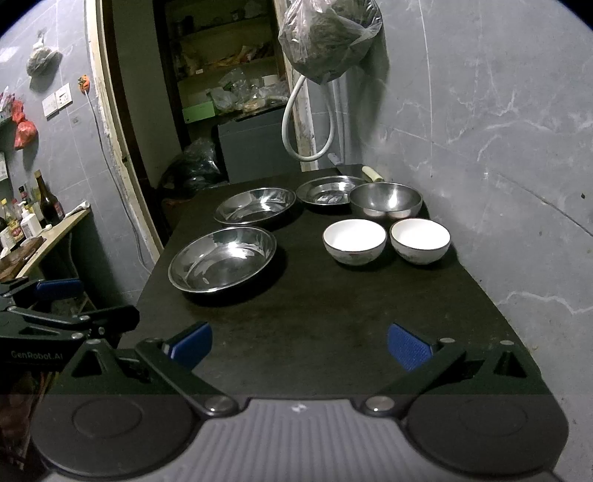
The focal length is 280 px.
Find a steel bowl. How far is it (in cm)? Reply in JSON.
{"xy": [256, 206], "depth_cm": 57.4}
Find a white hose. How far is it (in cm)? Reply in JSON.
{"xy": [285, 142], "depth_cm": 82.8}
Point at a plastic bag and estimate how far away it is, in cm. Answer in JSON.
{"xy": [324, 37], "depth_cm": 40.7}
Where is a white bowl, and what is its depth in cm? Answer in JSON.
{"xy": [406, 233], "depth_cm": 38.1}
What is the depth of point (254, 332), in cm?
30.2
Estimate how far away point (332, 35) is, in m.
0.40
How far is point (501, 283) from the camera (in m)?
0.27
